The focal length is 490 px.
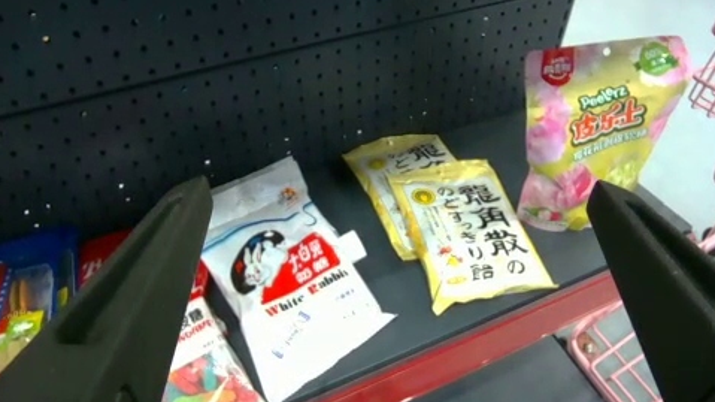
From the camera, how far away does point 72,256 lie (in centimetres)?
52.5

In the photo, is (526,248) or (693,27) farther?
(693,27)

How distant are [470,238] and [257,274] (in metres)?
0.23

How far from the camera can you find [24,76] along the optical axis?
0.44 m

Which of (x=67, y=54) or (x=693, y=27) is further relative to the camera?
(x=693, y=27)

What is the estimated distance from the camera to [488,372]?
0.85m

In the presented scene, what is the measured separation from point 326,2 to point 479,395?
2.201 feet

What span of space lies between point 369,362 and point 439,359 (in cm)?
7.3

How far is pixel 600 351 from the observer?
886mm

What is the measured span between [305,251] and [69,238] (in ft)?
0.88

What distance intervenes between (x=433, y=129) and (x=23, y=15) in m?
0.47

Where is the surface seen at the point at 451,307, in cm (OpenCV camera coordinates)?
(9.4, 10.8, 48.7)

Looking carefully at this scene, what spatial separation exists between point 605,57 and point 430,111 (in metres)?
0.24

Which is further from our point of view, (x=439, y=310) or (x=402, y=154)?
(x=402, y=154)

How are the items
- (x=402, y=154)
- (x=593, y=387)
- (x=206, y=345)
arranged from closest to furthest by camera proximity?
(x=206, y=345) < (x=402, y=154) < (x=593, y=387)

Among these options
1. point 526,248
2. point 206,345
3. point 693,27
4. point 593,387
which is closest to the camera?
point 206,345

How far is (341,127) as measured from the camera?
619 mm

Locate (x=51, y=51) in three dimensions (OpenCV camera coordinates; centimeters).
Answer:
(-26.9, -13.1, 43.5)

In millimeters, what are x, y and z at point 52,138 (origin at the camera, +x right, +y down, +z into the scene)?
(-298, -61, 481)

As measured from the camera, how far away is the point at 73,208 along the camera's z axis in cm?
53.7

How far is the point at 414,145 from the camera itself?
64.2 cm

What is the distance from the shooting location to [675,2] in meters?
2.42

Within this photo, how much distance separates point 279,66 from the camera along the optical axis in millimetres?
534
